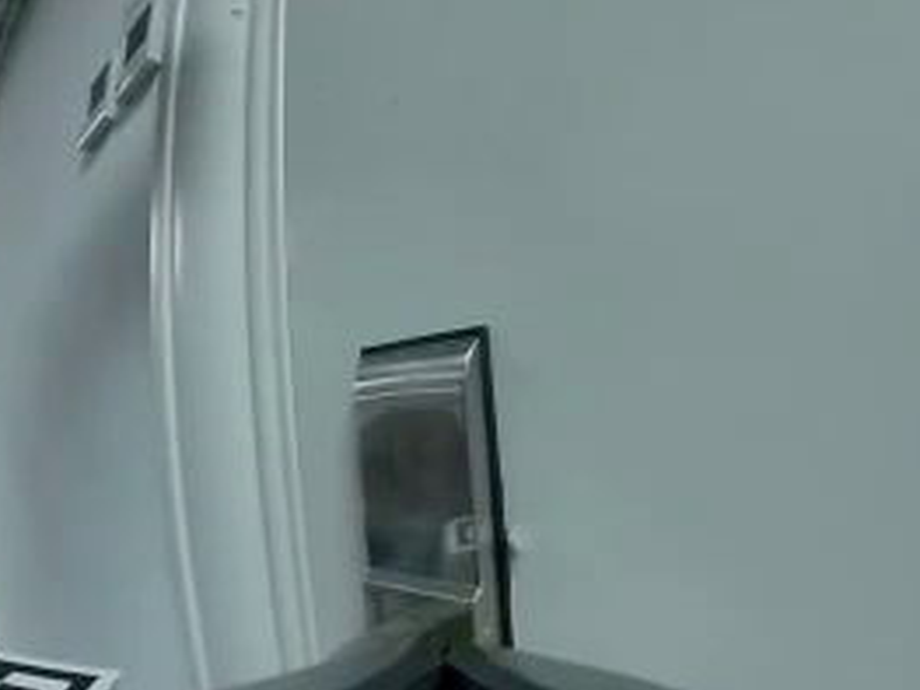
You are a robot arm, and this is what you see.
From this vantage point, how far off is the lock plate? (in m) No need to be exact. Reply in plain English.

That's 0.21 m.

